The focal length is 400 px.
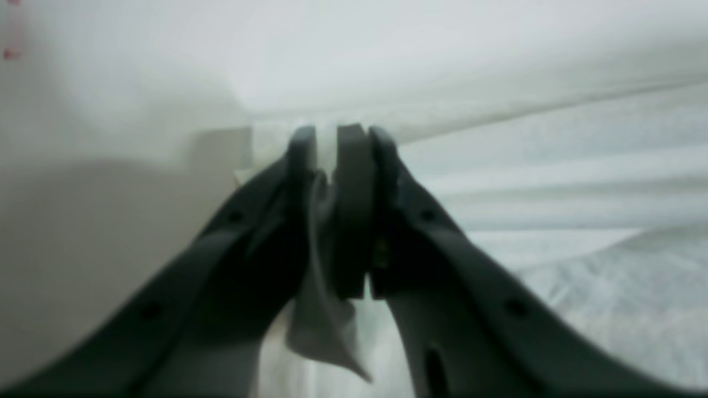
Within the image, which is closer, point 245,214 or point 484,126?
point 245,214

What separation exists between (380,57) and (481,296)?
149 mm

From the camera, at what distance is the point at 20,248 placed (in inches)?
7.13

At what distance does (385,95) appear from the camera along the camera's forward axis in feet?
0.608

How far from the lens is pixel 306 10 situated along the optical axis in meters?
0.194

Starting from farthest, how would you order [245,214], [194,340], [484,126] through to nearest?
[484,126] > [245,214] > [194,340]

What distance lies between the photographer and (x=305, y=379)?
0.152 meters

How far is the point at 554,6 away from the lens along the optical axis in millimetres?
189

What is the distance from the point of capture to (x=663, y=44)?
0.606 feet

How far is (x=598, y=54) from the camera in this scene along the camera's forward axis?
0.185 metres

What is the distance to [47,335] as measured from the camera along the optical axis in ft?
0.575

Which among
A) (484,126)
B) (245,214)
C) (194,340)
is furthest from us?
(484,126)

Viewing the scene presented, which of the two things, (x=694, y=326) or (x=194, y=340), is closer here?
(x=194, y=340)

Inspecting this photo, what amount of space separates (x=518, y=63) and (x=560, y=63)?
0.75 inches

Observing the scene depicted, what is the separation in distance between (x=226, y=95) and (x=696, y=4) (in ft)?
0.741

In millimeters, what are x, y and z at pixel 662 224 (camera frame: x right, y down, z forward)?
(127, 10, 171)

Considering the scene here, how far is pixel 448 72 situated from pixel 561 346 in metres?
0.152

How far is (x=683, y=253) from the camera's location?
16.9 centimetres

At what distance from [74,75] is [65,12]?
1.48 inches

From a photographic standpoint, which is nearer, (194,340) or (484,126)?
(194,340)

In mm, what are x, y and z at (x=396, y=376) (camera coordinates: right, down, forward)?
(15, 66, 153)

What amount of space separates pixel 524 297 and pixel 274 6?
183mm

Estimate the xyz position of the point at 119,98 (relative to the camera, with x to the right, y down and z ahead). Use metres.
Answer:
(-0.116, -0.050, 0.191)
